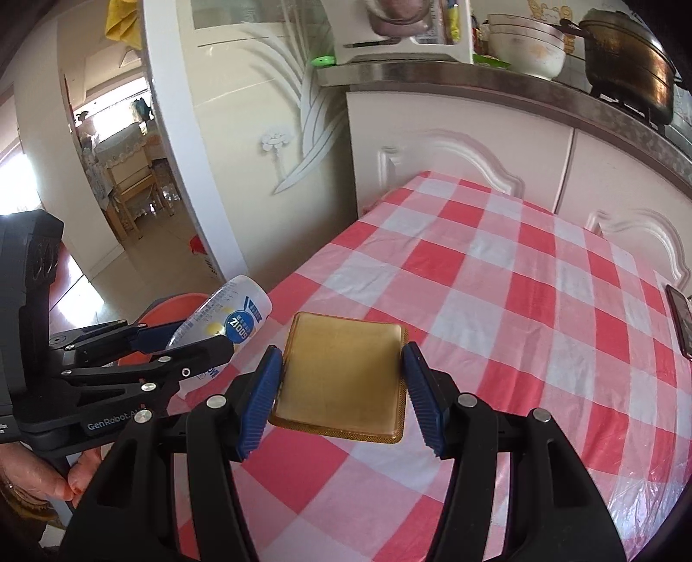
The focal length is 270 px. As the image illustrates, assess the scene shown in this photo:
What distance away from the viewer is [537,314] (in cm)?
19.6

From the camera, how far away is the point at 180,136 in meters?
0.272

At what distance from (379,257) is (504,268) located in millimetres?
136

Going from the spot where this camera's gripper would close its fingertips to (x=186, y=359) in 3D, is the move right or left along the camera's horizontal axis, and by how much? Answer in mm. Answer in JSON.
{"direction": "left", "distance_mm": 85}

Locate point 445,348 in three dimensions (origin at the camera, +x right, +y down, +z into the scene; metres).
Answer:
(0.081, 0.052, 0.192)

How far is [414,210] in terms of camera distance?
0.335 m

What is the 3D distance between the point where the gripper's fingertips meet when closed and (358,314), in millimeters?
99

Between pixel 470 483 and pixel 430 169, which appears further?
pixel 430 169

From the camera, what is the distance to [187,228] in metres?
1.671

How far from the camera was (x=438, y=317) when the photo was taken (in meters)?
0.213

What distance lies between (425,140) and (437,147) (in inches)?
0.95

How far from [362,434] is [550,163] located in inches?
16.74

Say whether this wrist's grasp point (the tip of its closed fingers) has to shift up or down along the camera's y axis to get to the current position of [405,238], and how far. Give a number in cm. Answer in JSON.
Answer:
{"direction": "up", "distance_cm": 8.6}

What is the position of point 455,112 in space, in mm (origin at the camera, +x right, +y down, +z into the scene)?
(176, -265, 323)

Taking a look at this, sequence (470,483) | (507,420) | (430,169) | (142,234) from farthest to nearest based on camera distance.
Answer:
(142,234)
(430,169)
(507,420)
(470,483)

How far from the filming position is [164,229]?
174.2 cm

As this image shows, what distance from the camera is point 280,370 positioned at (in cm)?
11.2

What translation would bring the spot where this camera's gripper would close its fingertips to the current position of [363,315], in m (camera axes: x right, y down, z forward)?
(0.017, -0.008, 0.098)

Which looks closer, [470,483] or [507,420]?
[470,483]

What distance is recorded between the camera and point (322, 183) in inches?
23.28

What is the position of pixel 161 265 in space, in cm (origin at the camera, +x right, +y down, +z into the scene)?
(-113.1, -10.2, 138.1)

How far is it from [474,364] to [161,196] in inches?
98.26

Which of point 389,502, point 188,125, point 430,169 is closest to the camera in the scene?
point 389,502

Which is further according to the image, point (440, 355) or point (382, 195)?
point (382, 195)

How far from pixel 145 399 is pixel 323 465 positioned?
0.118m

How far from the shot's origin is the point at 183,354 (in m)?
0.122

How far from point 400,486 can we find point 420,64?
0.484 meters
